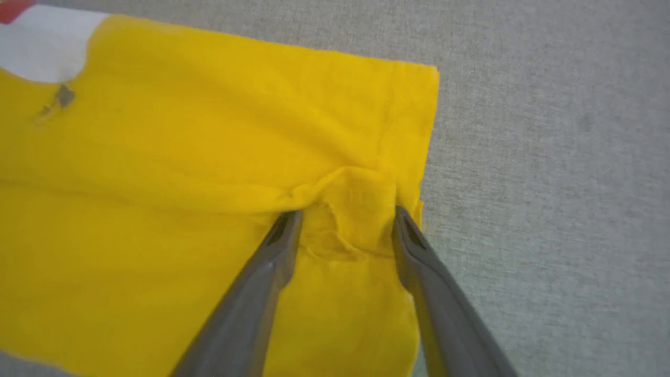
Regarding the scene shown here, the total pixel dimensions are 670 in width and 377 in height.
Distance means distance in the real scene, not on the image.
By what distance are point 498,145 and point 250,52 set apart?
0.374 ft

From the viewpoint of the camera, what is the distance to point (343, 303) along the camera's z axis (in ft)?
0.319

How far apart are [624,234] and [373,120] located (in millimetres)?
116

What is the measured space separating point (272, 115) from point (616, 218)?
0.152 meters

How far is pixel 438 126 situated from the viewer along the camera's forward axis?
0.111 meters

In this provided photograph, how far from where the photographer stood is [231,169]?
0.108m

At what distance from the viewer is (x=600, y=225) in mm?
104

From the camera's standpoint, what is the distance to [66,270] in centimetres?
9.9

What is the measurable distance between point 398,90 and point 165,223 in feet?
0.361

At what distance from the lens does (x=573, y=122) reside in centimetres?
11.4

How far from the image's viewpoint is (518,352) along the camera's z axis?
0.309 ft

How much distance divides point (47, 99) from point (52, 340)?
0.104 meters

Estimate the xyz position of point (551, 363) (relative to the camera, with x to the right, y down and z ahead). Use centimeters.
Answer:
(8.2, 6.6, 9.4)

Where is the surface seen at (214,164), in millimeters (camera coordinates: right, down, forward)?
(-50, -10, 108)

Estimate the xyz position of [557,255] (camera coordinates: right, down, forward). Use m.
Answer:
(0.089, 0.027, 0.101)

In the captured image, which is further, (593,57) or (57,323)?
(593,57)

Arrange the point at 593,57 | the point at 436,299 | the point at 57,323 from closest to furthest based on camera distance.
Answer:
the point at 436,299, the point at 57,323, the point at 593,57

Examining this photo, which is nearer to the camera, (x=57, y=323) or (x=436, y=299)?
(x=436, y=299)

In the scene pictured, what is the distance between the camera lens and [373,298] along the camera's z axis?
3.81 inches

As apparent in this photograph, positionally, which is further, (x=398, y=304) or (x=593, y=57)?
(x=593, y=57)

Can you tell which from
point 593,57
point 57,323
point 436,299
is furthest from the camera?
point 593,57

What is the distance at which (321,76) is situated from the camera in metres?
0.110

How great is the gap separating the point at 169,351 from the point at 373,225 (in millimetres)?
91
